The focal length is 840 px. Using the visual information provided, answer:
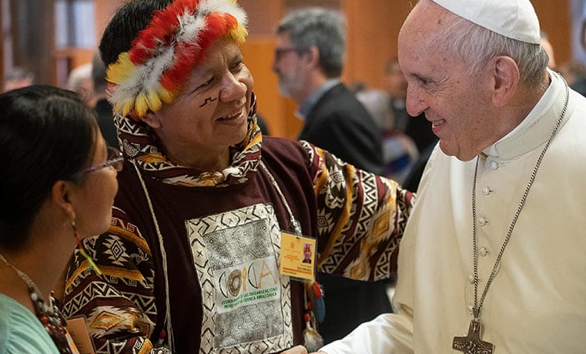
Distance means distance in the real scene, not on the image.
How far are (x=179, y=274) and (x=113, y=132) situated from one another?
1800 millimetres

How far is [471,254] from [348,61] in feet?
25.3

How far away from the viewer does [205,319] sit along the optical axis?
2120 millimetres

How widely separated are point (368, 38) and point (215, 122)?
24.7ft

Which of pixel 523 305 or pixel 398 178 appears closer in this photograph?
pixel 523 305

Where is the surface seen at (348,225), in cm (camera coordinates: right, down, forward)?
(16, 14, 245)

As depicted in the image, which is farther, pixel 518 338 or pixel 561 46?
pixel 561 46

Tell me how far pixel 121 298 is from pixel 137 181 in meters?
0.31

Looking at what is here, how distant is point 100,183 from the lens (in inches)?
66.8

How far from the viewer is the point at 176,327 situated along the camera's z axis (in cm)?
213

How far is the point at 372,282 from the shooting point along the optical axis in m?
3.69

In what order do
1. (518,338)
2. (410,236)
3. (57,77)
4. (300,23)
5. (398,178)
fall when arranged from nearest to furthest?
(518,338) → (410,236) → (300,23) → (398,178) → (57,77)

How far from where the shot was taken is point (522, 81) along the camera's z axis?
2.00 metres

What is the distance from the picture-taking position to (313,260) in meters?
2.32

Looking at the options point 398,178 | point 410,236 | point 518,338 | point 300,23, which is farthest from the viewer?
point 398,178

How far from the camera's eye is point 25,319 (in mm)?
1572

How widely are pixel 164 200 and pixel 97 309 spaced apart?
1.07 feet

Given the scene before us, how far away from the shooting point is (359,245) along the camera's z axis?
2482 millimetres

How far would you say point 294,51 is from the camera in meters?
4.77

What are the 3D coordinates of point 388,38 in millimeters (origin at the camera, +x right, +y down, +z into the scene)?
(1066, -1551, 9385)

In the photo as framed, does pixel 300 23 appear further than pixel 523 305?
Yes

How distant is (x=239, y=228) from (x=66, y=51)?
25.0ft

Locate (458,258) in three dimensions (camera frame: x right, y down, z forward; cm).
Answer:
(43, 21, 220)
